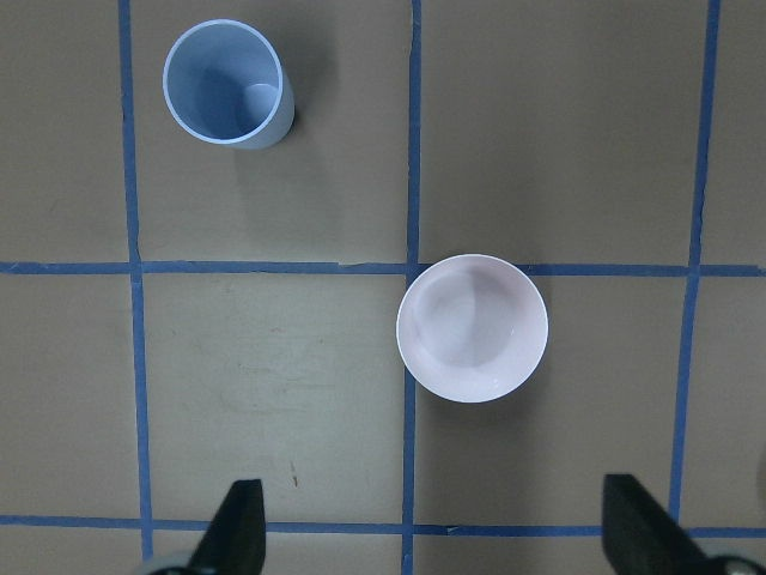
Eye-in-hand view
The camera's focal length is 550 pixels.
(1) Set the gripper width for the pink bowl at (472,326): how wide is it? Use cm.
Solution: 12.4 cm.
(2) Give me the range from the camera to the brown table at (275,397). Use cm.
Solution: 49.5 cm.
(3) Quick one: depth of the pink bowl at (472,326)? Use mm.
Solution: 483 mm.
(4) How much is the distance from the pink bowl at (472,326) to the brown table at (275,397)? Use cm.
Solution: 18.5 cm.
